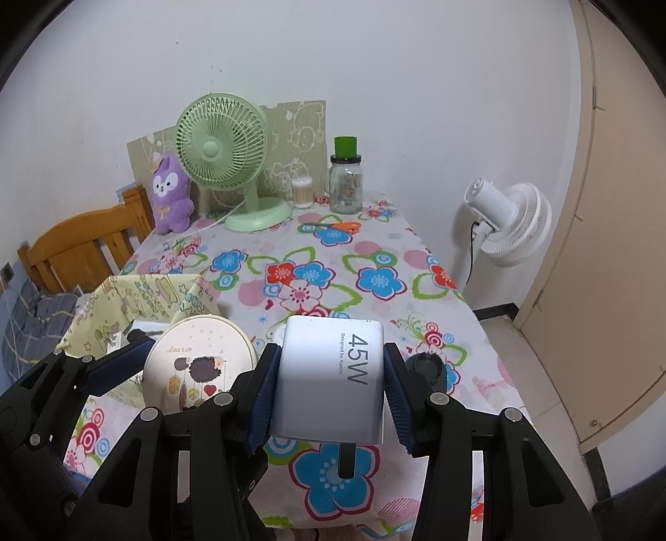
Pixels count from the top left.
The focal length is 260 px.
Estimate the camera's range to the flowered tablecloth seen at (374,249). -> ~483 mm
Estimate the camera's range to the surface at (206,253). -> ~501 mm
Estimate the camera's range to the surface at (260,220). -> ~568 mm
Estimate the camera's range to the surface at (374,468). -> ~196 mm
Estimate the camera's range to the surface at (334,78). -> ~501 mm
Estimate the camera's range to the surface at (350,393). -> ~96 mm
